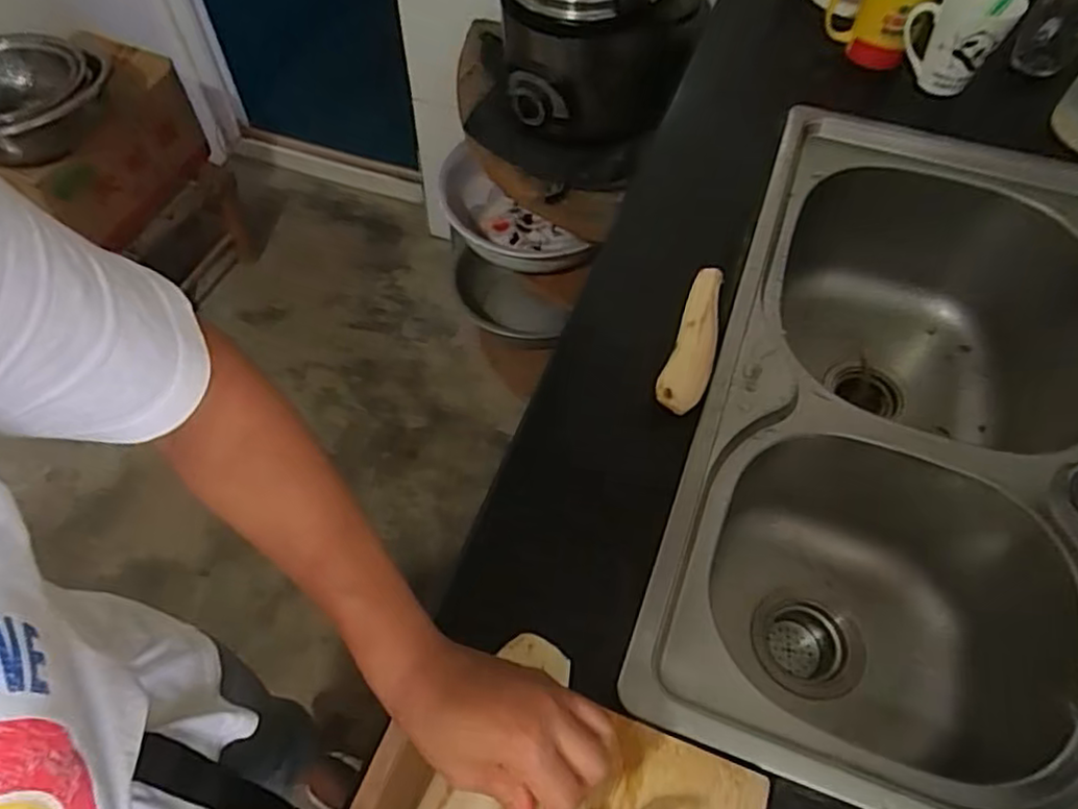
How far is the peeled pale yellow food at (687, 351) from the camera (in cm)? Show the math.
Edge pixels: (721, 270), (669, 411)
Physical span: about 13.4 cm
Apparent span = sqrt((721 - 669)^2 + (411 - 270)^2) = 150 px
Focal length: about 680 px
Distance = focal length * physical span / apparent span = 680 * 13.4 / 150 = 60.7 cm
